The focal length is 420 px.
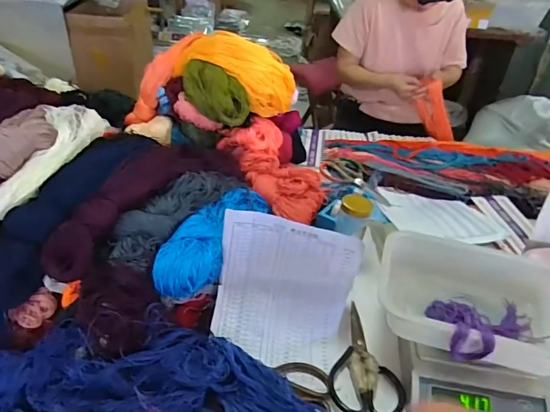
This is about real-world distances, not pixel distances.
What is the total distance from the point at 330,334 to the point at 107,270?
36.3 cm

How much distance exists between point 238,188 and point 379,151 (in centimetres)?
56.3

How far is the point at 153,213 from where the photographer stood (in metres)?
0.639

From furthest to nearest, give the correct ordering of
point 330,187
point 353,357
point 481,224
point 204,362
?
point 330,187 → point 481,224 → point 353,357 → point 204,362

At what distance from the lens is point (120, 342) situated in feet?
1.908

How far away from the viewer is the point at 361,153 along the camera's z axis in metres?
1.222

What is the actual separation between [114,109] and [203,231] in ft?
1.943

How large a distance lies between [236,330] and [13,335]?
31.8 centimetres

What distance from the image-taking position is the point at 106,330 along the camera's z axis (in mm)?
577

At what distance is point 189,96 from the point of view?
91.6 centimetres

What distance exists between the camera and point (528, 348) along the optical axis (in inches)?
24.17

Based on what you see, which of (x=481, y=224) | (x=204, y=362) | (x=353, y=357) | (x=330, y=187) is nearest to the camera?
(x=204, y=362)

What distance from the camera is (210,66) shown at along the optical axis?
911 mm

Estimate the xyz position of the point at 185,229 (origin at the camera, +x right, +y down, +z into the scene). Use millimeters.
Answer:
(-137, 36, 645)

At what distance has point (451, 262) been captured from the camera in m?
0.730

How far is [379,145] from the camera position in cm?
126.2

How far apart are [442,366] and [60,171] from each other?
2.140 feet

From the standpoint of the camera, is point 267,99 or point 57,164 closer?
point 57,164

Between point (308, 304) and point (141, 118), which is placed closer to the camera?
point (308, 304)

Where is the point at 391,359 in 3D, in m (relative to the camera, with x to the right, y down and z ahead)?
(0.183, 0.243, 0.670)

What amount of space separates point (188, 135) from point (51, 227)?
1.482 ft

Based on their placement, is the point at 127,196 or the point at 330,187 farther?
the point at 330,187

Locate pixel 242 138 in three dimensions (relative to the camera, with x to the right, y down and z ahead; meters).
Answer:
(-0.075, -0.156, 0.972)
